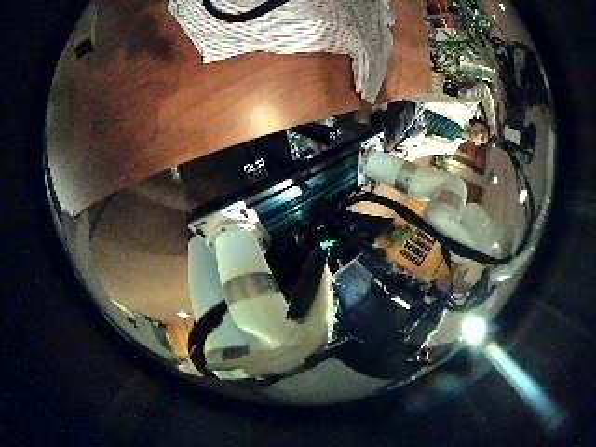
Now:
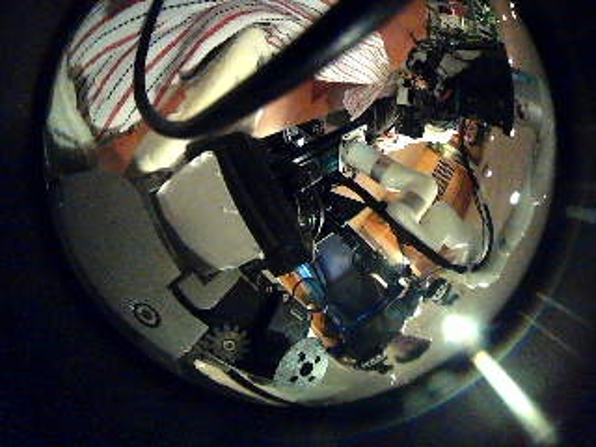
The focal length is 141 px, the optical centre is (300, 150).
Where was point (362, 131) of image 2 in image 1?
[379, 139]
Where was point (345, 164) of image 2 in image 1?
[364, 176]
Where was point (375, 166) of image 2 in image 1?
[400, 172]
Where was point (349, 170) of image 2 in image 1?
[368, 183]
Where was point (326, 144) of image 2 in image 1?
[344, 153]
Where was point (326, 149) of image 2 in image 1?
[344, 159]
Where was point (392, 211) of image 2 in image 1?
[427, 218]
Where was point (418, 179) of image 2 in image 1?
[449, 180]
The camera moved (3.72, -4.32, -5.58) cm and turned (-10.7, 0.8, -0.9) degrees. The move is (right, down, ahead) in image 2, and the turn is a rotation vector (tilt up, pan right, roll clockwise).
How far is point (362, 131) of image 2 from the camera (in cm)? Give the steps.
Match in image 1: (379, 139)
Lens distortion: too large to triangulate
Depth ≈ 48.5 cm
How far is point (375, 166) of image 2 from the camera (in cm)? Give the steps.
Match in image 1: (400, 172)
Lens distortion: too large to triangulate
Depth ≈ 39.0 cm
